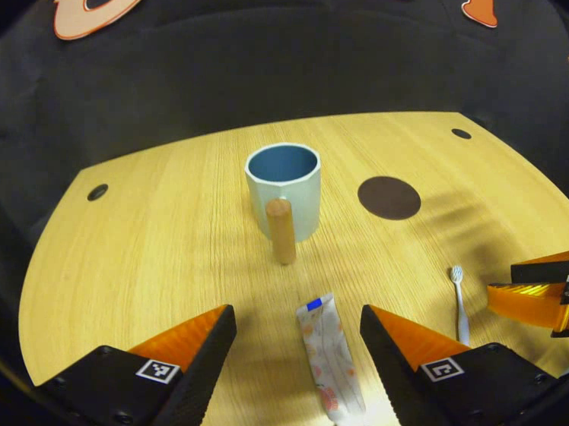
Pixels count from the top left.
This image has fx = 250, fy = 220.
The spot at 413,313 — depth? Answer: The camera is 181 mm from the spot at 413,313.
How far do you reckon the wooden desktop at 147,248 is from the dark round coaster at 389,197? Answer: Roughly 310 mm in a straight line.
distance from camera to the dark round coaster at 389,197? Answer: The depth is 288 mm.
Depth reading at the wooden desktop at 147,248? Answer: Somewhere near 261 mm.
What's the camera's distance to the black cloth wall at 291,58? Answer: Depth: 400 mm.
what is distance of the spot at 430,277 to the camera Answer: Its depth is about 203 mm.
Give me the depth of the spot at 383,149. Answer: I'd estimate 379 mm.
